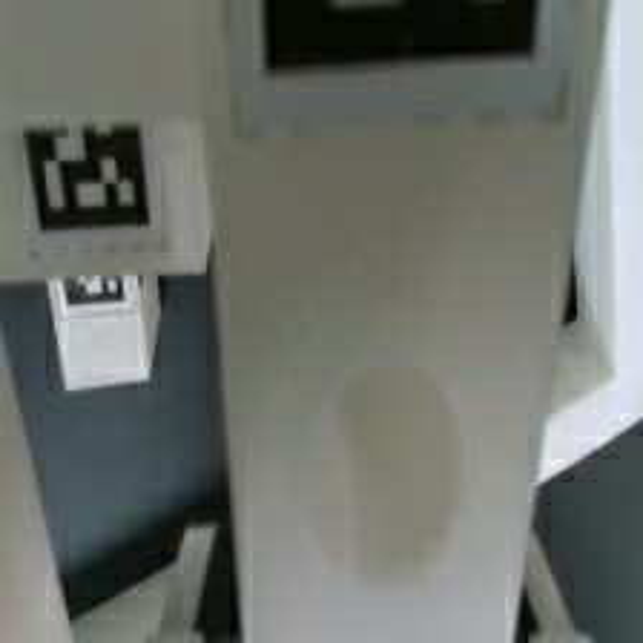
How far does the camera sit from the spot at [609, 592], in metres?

0.281 m

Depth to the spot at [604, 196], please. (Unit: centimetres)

17.9 cm

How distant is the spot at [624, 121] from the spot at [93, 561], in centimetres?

26.6 cm

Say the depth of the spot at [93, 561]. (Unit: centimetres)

23.9 cm

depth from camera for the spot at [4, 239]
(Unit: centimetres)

8.6 cm

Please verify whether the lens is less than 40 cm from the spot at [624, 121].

Yes

